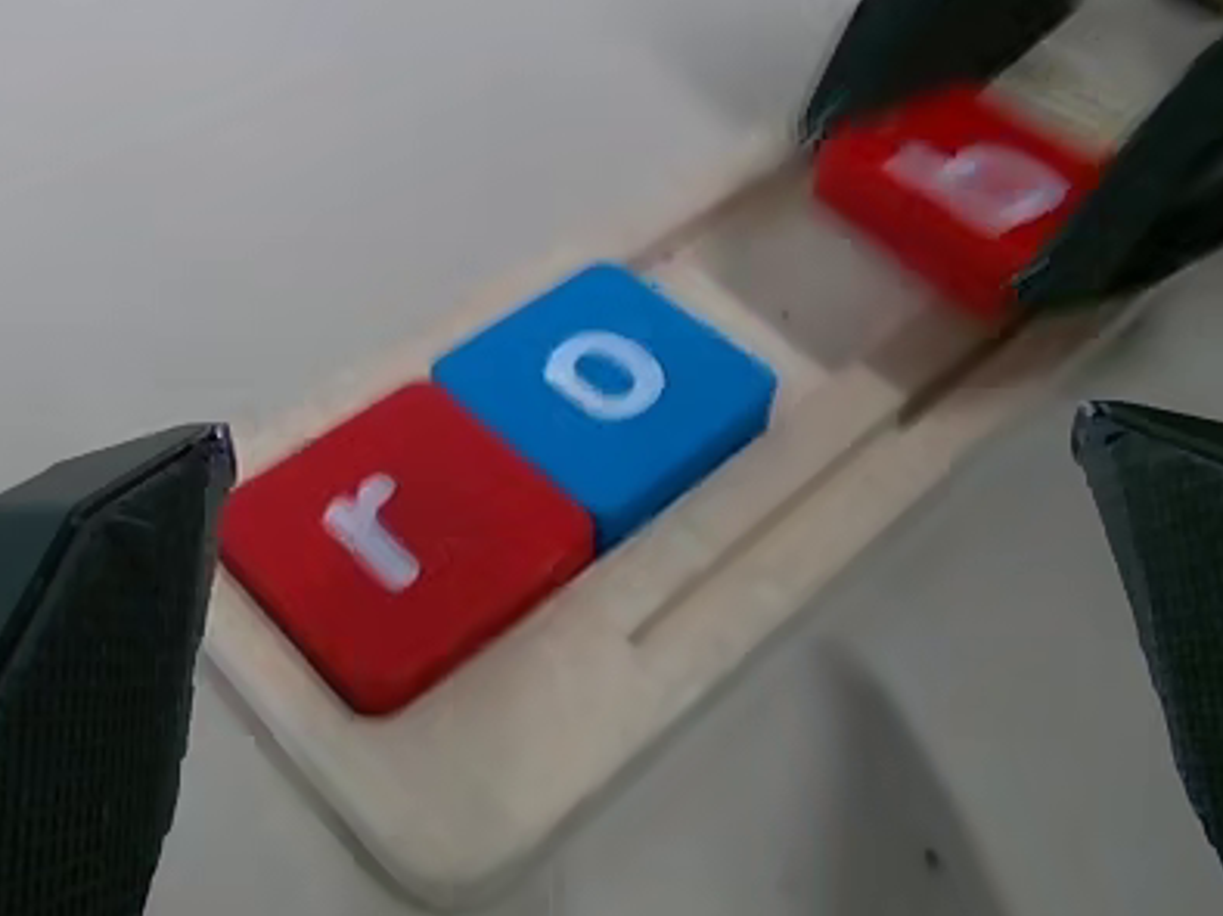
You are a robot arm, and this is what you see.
### Tell me which way the red block at (x=405, y=535) should move sideways to be centred in the frame.
right

### In this image, would the blue tile be right or left of the red block at (x=405, y=535)?
right

### Robot gripper fingers open to 2 inches: is the red block at (x=405, y=535) too wide to fit between them?
no

### To get the blue tile to the red block at (x=405, y=535), which way does it have to go in the frame: down or up?
down

